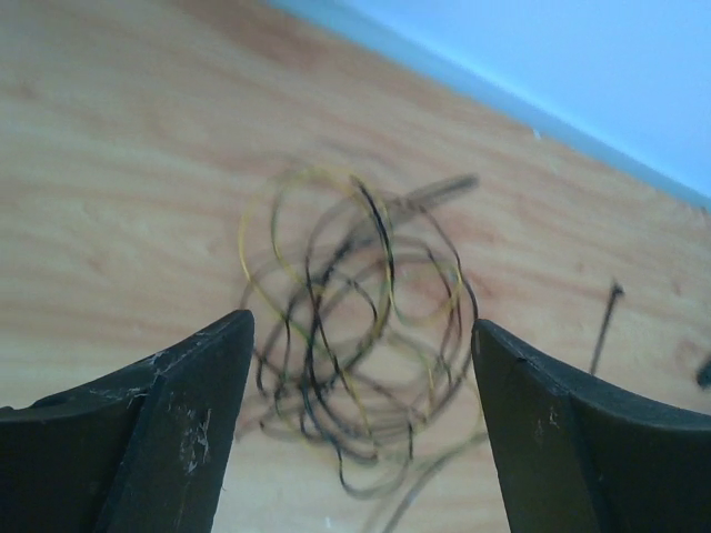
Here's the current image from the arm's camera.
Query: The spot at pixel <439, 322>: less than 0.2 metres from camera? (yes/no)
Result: no
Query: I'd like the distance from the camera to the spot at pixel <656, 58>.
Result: 27.3 centimetres
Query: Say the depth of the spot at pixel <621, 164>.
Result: 39.9 centimetres
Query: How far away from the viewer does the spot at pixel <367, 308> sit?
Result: 28.9 centimetres
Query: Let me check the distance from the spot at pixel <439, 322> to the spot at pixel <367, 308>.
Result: 6.0 centimetres
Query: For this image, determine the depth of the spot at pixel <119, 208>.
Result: 22.6 centimetres
